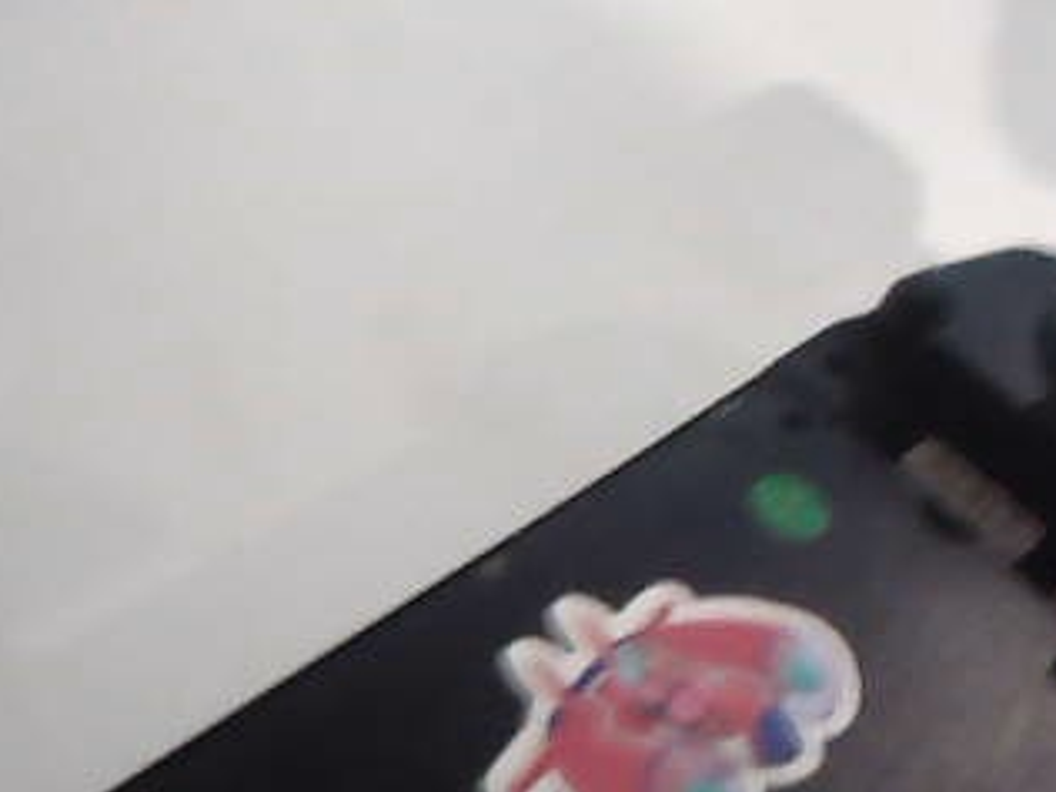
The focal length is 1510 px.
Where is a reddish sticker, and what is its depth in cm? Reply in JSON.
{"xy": [673, 706], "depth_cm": 16.8}
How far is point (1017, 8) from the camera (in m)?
0.329
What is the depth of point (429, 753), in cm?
15.5
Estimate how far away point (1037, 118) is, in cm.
30.9
